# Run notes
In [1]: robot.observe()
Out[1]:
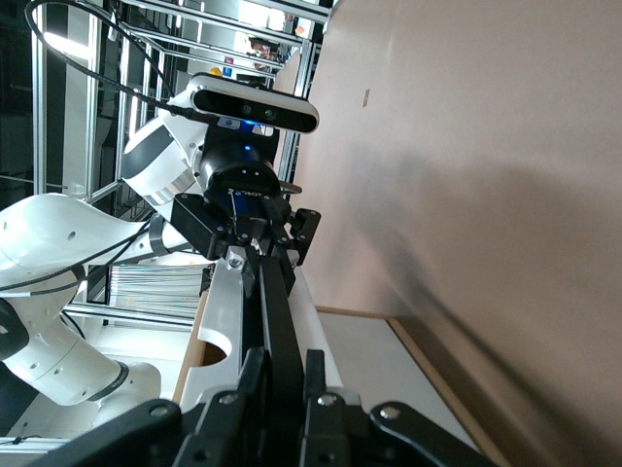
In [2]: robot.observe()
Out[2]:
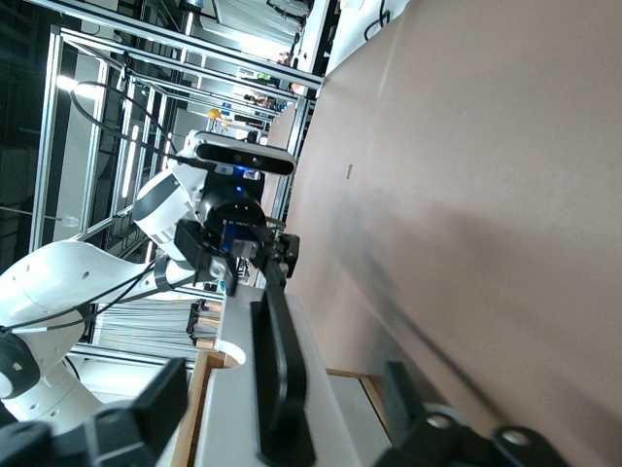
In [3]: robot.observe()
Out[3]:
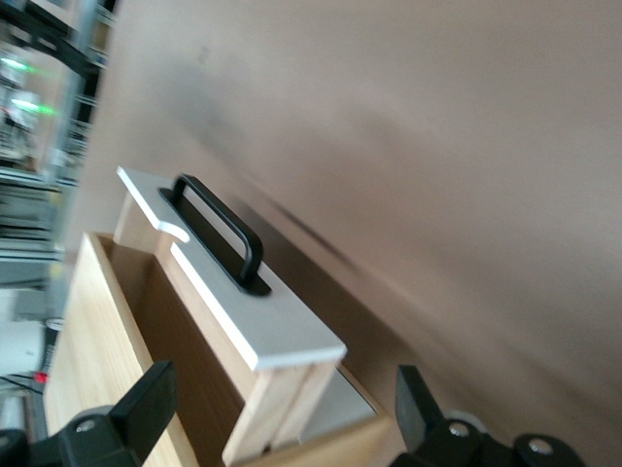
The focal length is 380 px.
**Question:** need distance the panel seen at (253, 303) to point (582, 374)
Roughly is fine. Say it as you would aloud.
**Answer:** twenty-four centimetres

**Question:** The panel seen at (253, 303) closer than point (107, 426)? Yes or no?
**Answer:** no

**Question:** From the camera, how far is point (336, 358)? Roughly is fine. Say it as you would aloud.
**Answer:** twenty-six centimetres

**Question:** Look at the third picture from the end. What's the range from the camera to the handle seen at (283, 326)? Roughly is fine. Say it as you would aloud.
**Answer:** seventeen centimetres

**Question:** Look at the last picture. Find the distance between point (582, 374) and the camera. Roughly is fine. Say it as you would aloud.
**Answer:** twenty-six centimetres

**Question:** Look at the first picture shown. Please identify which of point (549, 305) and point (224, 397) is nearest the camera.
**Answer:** point (224, 397)

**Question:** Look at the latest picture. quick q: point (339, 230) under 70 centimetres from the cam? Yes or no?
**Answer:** yes

